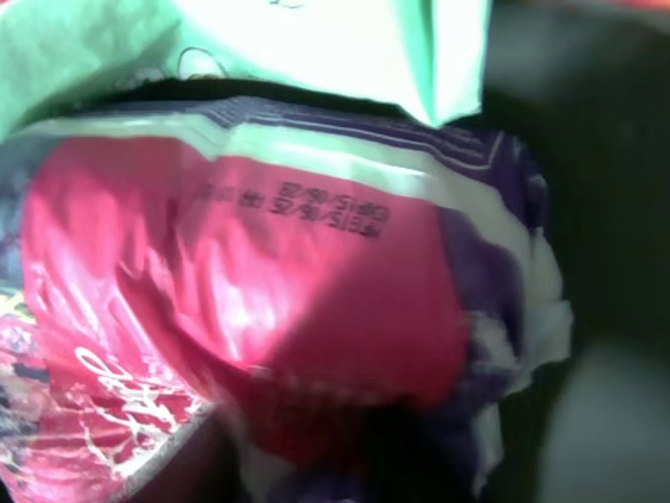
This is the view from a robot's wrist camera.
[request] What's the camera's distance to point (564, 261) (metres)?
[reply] 0.099
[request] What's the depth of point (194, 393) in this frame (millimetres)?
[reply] 67
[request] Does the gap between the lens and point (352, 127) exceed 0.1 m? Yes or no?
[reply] no
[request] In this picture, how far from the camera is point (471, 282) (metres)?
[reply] 0.065
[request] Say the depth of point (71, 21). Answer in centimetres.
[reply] 7.1
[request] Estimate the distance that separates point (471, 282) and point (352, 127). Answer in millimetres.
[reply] 30
